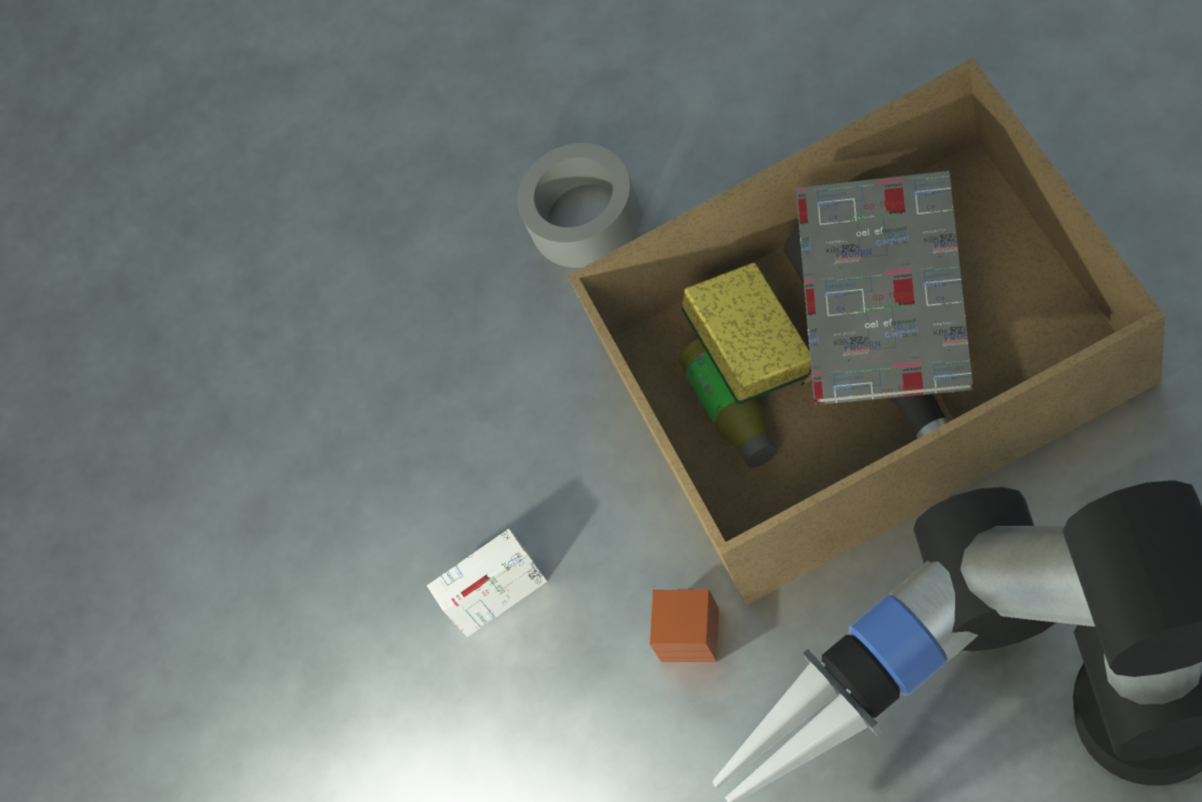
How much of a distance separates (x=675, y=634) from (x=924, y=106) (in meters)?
0.512

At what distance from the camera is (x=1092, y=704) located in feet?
4.926

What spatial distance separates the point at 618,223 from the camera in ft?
5.865

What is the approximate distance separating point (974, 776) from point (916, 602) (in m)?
0.166

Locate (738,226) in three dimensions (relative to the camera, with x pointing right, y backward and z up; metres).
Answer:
(0.122, -1.721, 0.155)

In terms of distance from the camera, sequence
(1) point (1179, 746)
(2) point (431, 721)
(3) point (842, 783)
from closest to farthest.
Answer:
(1) point (1179, 746) < (3) point (842, 783) < (2) point (431, 721)

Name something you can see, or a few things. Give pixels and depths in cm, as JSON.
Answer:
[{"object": "block", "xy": [684, 625], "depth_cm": 159.4}, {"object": "book", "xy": [883, 288], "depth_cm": 162.2}]

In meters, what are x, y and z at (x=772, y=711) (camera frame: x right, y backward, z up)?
(0.133, -1.498, -0.240)

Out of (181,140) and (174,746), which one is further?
(181,140)

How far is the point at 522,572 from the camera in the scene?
65.06 inches

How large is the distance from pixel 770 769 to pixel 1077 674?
25.8cm

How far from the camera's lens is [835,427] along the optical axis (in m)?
1.688

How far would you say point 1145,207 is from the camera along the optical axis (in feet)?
5.625

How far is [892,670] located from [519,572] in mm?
349

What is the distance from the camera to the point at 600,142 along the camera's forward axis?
6.167ft

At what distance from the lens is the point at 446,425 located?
1.783m

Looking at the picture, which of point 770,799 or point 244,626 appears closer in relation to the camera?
point 770,799

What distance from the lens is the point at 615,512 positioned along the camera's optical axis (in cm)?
170.5
